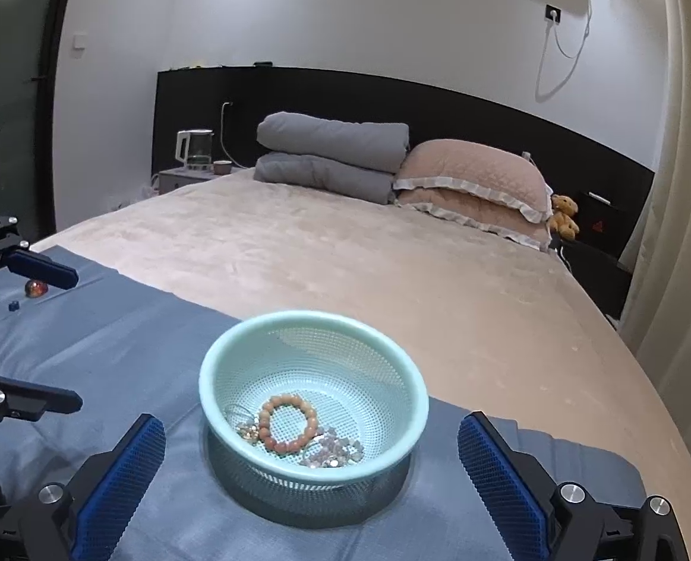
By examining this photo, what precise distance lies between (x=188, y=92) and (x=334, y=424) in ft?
7.230

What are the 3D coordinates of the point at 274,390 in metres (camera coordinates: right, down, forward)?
(-0.077, 0.120, 0.382)

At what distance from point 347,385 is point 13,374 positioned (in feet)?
1.354

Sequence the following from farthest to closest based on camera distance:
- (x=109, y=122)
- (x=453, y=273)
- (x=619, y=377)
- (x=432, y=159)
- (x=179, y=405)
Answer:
(x=109, y=122) → (x=432, y=159) → (x=453, y=273) → (x=619, y=377) → (x=179, y=405)

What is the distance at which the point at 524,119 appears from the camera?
1.501 m

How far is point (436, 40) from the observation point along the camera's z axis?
151.9cm

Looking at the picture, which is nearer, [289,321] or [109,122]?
[289,321]

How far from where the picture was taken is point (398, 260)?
0.849 meters

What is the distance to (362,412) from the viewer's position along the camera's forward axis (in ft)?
1.223

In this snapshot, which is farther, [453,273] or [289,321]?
[453,273]

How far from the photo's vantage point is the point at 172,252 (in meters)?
0.677

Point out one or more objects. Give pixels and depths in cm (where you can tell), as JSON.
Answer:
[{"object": "bead bracelet", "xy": [289, 425]}, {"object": "mint basket", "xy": [213, 395], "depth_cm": 27.6}]

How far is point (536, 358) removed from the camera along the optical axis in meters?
0.555

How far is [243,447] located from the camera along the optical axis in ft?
0.770

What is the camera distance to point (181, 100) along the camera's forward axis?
1897 mm

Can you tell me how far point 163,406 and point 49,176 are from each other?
70.53 inches

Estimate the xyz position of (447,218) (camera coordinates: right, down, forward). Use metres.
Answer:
(0.405, -0.249, 1.405)

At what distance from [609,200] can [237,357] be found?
1.912 m
